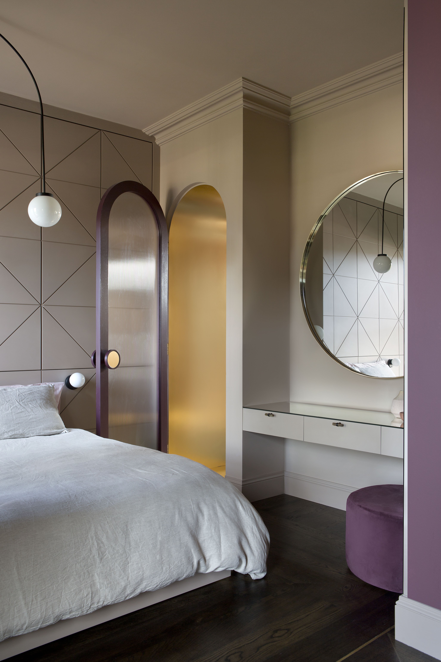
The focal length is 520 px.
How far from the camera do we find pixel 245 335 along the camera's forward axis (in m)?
3.74

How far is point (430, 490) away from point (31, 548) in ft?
4.97

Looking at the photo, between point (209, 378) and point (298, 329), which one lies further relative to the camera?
point (209, 378)

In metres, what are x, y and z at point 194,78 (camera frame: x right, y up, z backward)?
(-0.18, 1.74, -3.55)

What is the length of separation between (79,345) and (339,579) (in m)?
2.49

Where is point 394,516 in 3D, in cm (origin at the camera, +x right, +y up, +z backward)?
(82, -87, -243)

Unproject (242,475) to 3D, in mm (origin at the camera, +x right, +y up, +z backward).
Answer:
(157, -1032, -3691)

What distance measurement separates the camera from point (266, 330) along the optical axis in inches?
152

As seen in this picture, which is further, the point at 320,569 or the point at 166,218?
the point at 166,218

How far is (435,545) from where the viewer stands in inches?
78.5

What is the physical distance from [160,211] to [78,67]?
1.12 m

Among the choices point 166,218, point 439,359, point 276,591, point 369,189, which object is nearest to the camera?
point 439,359

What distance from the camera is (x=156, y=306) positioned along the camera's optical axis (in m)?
4.06

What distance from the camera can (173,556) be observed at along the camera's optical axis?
85.2 inches

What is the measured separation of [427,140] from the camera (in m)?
2.05

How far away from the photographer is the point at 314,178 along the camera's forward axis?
3.88 meters

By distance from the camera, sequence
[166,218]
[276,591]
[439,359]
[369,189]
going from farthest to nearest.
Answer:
[166,218] → [369,189] → [276,591] → [439,359]

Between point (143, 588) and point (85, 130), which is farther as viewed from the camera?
point (85, 130)

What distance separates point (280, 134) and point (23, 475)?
9.99 ft

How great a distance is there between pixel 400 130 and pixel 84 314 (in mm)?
2617

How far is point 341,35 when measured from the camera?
10.0ft

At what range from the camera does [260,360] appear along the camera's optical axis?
3828 millimetres

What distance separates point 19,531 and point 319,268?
8.84 ft
